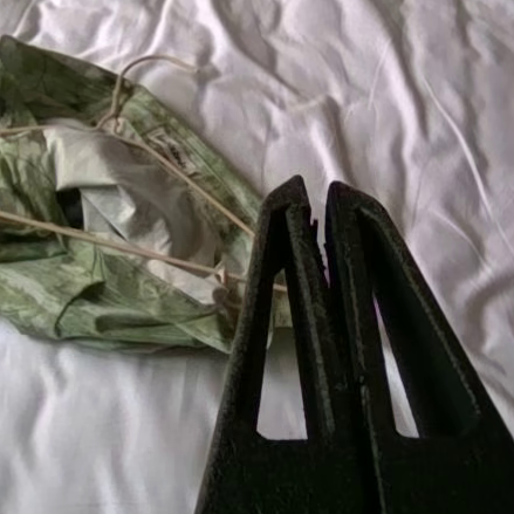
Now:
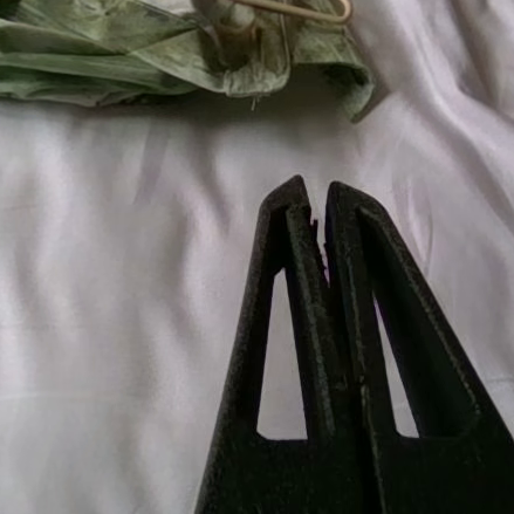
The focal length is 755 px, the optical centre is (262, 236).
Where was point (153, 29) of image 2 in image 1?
[189, 312]
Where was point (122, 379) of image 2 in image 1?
out of view
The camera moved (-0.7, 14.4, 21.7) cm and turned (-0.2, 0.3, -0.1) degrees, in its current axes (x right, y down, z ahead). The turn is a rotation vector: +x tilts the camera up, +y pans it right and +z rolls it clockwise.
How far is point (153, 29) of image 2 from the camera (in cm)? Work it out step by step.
In image 1: (189, 312)
Lens distortion: small
Corrected for the turn = (189, 312) rotated by (0.2, -0.3, 0.1) degrees = (185, 309)
Disparity in y = 309 - 29 = 280 px
Pixels from centre = 309 - 236 = 73 px
Depth = (focal length * move down - pixels from centre * move ahead) / disparity = (755 * 14.4 - 73 * 21.7) / 280 = (10872 - 1584.1) / 280 = 9287.9 / 280 = 33.2 cm
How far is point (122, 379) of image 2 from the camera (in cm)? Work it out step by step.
In image 1: out of view, so can't triangulate
Depth by eye ~ 28.2 cm
